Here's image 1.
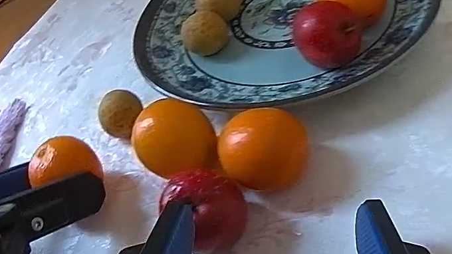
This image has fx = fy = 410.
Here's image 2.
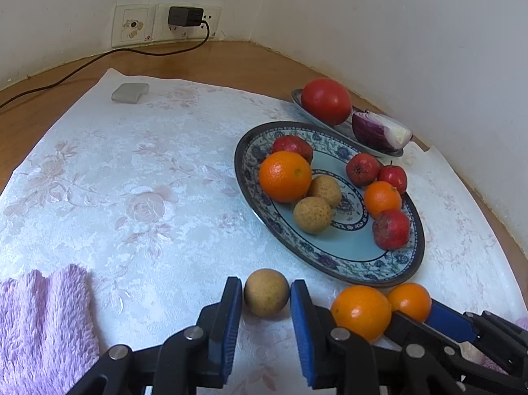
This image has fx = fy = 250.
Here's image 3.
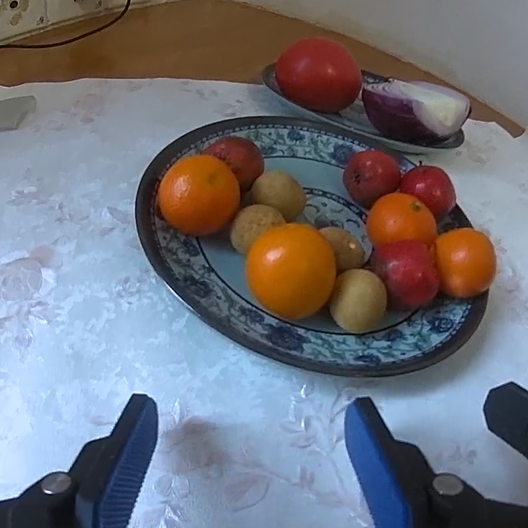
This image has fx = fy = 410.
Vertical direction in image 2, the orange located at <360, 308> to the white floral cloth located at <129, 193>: up.
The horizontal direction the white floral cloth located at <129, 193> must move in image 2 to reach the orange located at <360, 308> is right.
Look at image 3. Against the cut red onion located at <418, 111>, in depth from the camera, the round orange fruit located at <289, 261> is closer.
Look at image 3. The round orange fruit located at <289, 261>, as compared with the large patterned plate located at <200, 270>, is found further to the right in the image.
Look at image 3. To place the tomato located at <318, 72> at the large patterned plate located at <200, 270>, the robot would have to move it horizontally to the left in the image.
